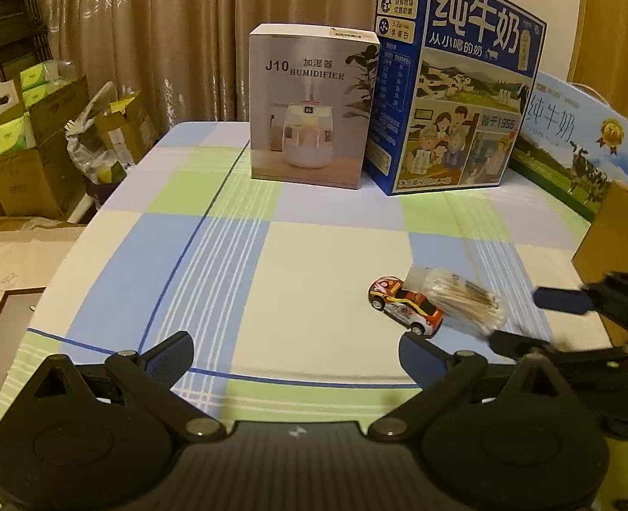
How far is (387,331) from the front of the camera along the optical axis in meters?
0.243

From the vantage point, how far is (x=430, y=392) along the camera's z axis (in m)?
0.074

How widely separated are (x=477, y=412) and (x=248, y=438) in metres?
0.051

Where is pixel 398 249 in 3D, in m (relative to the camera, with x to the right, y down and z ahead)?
(0.085, -0.006, 0.315)

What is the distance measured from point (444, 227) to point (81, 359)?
1.261 ft

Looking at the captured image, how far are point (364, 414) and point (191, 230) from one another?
9.32 inches

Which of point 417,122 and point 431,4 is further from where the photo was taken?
point 417,122

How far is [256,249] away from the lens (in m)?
0.298

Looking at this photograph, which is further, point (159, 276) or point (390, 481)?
point (159, 276)

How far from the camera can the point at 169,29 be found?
1.009m

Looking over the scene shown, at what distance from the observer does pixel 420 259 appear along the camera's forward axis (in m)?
0.306

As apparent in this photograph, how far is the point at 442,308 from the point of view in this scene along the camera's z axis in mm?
237

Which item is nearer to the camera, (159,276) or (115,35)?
(159,276)

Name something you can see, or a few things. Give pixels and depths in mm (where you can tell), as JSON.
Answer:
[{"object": "white humidifier box", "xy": [308, 109], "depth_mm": 321}, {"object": "tall blue milk carton", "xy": [456, 96], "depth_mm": 312}, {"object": "curtain", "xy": [156, 49], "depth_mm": 1066}, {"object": "brown cardboard box", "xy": [611, 238]}]

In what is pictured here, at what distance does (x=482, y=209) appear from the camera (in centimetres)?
39.0

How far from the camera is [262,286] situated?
10.48 inches

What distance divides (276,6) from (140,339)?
4.337 feet

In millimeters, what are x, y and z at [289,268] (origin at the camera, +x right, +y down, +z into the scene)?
(-21, 12, 284)
